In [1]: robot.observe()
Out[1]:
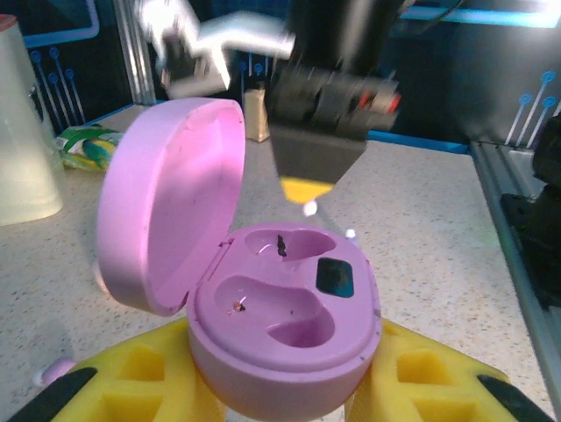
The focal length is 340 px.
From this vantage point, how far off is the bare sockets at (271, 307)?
I'd say 7.0 centimetres.
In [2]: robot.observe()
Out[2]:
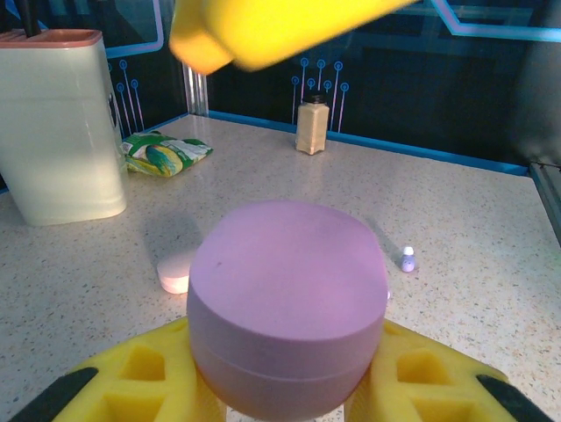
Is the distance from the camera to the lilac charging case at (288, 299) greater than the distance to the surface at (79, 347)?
No
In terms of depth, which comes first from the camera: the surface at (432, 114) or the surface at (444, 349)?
Looks like the surface at (444, 349).
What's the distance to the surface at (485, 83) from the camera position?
About 59.3 centimetres.
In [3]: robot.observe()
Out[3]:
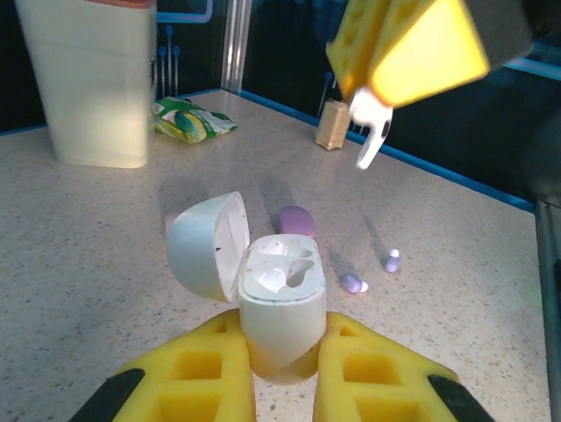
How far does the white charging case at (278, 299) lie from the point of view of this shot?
Approximately 6.9 centimetres.
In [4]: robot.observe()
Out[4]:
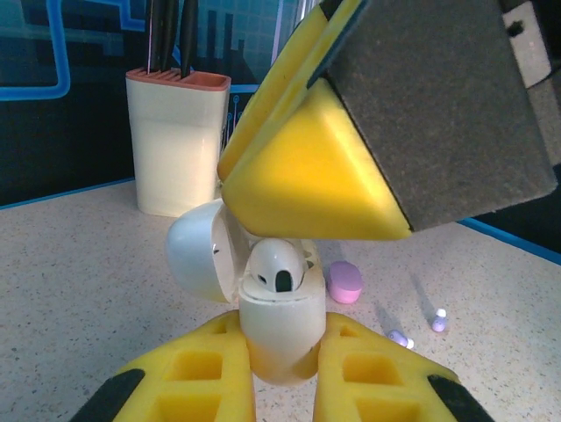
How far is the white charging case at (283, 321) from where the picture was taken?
About 7.4 centimetres from the camera.
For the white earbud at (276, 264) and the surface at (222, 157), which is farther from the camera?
The surface at (222, 157) is further away.
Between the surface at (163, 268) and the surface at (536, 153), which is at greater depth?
the surface at (163, 268)
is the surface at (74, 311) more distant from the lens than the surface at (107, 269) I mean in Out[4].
No
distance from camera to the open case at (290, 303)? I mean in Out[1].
7.0 centimetres from the camera.
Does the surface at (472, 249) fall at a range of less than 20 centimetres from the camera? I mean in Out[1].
No
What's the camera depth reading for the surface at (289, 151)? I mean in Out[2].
It's about 62.8 centimetres away.
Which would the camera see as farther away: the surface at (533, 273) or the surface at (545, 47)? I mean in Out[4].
The surface at (533, 273) is farther.
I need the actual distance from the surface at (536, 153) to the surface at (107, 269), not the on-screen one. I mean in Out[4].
They're about 43.5 centimetres apart.
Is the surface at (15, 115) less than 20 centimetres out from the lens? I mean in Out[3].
No
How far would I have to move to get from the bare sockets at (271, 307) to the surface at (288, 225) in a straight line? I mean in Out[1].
They're about 3.4 centimetres apart.
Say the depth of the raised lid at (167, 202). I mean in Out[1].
Estimated at 7.2 centimetres.
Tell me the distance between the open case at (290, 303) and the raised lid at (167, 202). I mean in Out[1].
Straight line: 3.3 centimetres.
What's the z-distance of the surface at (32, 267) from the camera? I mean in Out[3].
I'd say 30.5 centimetres.
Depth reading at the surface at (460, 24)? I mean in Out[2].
About 56.9 centimetres from the camera.
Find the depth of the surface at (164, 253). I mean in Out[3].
35.0 centimetres, roughly.
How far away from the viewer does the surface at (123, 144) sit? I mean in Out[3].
The depth is 44.8 centimetres.
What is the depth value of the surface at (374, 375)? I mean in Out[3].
That's 6.8 centimetres.
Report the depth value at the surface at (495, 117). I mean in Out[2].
It's 61.0 centimetres away.
